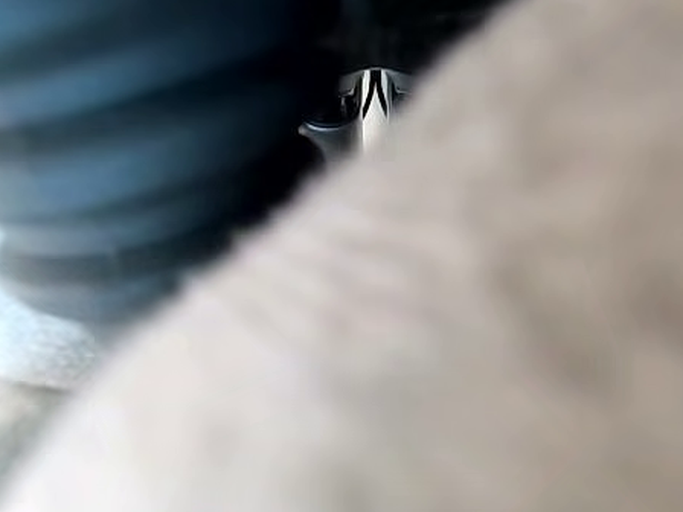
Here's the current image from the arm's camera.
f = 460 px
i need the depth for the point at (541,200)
6.4 centimeters

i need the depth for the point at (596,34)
4.6 centimeters

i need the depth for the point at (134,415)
6.8 centimeters

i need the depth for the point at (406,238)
7.6 centimeters

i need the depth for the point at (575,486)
2.6 centimeters

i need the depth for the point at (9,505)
7.3 centimeters

